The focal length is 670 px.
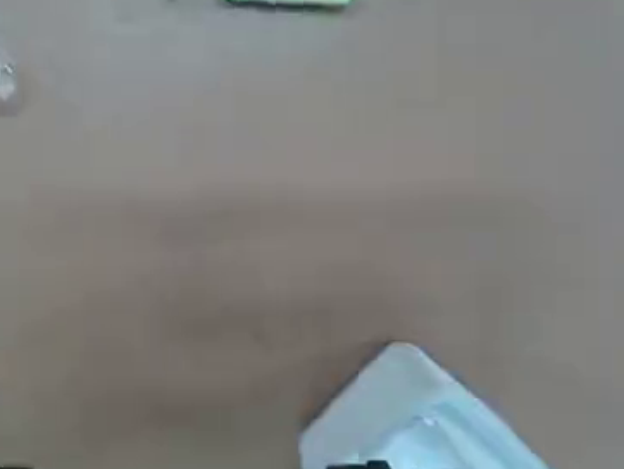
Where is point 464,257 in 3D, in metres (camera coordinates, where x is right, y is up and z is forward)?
(0.130, -0.021, 0.596)

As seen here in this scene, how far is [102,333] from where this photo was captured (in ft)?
1.852

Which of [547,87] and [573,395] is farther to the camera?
[573,395]

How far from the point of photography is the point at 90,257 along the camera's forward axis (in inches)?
21.56

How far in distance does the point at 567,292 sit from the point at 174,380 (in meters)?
0.357

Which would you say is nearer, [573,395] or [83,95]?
[83,95]

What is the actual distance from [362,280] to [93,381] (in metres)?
0.255

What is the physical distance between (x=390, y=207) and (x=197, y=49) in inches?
8.06

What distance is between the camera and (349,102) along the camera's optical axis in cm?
55.0

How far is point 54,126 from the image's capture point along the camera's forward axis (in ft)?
1.703

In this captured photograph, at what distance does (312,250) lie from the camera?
575mm

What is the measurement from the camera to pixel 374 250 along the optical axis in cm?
58.3

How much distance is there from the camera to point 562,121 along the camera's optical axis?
58.0 cm

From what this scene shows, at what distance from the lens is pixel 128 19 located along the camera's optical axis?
1.674ft

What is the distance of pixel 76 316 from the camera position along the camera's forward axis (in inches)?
21.94

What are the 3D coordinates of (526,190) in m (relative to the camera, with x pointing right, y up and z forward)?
(0.178, 0.036, 0.590)

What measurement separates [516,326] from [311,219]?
0.694ft

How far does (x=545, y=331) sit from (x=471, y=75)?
0.784 ft

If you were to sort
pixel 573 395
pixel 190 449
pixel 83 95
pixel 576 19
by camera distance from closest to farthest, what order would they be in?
pixel 83 95
pixel 576 19
pixel 190 449
pixel 573 395

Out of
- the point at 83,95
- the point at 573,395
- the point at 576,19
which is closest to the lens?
the point at 83,95

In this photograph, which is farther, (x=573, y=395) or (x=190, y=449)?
(x=573, y=395)

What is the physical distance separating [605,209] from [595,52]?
131 millimetres

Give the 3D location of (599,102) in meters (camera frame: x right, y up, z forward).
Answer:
(0.231, 0.107, 0.581)
